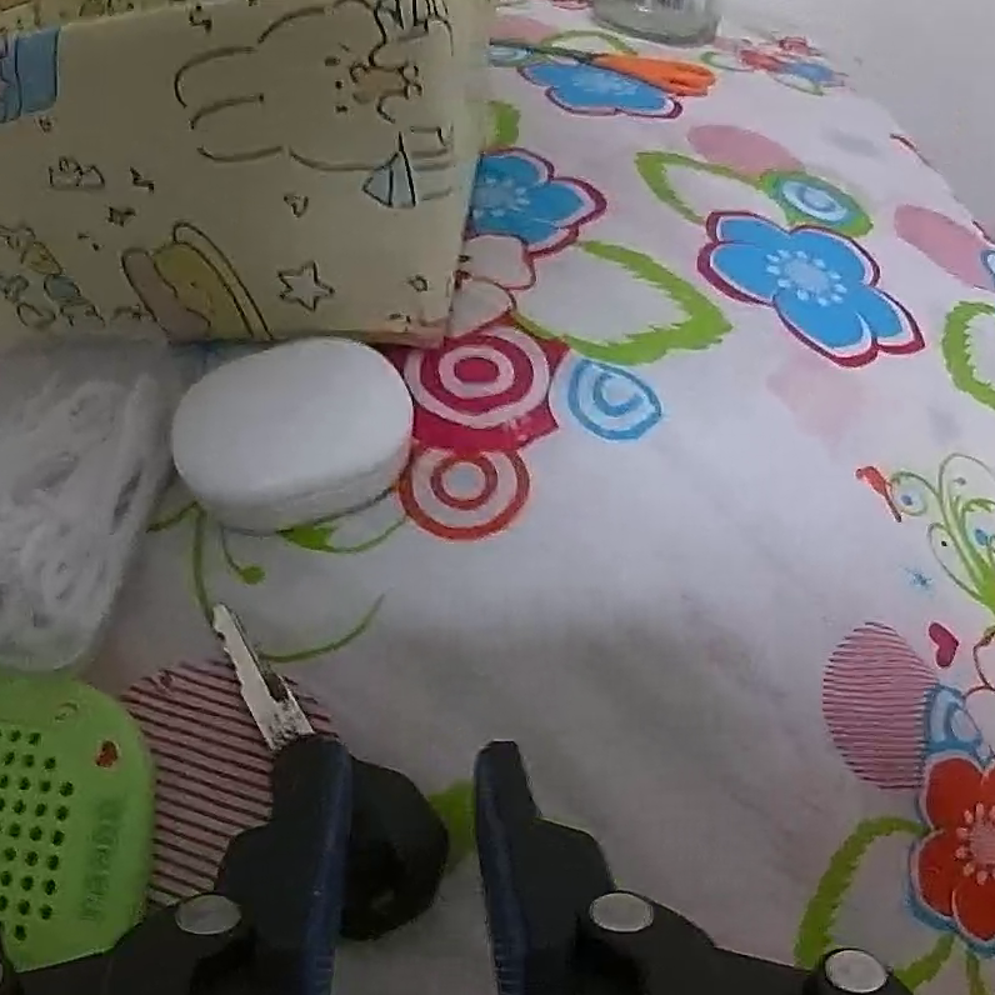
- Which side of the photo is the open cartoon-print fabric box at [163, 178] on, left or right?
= left
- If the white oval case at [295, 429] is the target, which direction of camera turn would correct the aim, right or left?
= left
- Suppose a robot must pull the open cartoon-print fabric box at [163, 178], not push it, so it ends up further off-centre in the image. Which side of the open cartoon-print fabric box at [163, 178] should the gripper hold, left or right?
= left
